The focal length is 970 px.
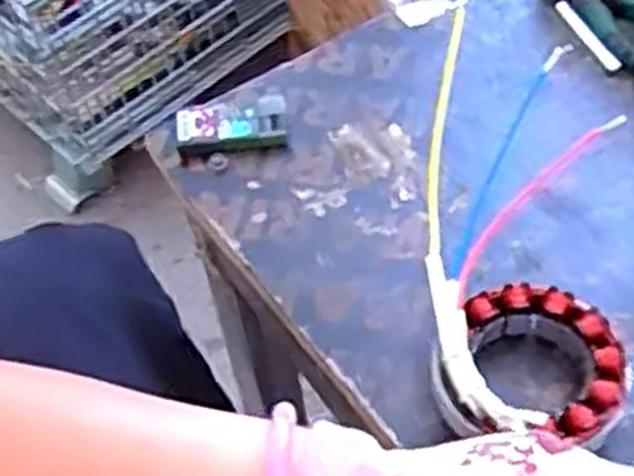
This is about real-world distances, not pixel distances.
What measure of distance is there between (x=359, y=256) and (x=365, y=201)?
0.04 m

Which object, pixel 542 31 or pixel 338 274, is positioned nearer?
pixel 338 274

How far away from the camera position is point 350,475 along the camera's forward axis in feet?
1.22

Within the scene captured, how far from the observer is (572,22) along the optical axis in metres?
0.64

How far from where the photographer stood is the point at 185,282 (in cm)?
124.8

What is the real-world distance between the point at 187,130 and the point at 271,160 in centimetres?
5.5

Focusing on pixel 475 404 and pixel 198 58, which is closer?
pixel 475 404

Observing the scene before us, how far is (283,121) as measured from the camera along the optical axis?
0.59 metres

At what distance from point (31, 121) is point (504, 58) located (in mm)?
857

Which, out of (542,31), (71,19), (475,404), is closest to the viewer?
(475,404)

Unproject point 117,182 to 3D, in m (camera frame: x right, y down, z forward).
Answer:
(-0.282, -0.079, 1.356)

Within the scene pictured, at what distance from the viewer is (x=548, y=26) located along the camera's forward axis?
0.64 metres

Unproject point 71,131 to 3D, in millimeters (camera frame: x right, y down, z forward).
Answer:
(-319, -138, 1241)

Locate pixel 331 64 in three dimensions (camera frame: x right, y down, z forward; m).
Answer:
(0.009, -0.111, 0.625)

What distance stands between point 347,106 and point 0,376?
0.30 m

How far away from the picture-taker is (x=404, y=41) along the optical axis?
645mm

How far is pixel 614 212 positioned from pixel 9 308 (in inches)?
13.31

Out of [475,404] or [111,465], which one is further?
[475,404]

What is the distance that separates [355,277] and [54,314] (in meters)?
0.17

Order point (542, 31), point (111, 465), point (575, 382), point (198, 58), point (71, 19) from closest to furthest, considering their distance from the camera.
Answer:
point (111, 465) < point (575, 382) < point (542, 31) < point (71, 19) < point (198, 58)

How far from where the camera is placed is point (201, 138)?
0.59m

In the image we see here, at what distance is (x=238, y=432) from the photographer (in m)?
0.39

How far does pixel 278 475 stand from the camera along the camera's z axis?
1.236 feet
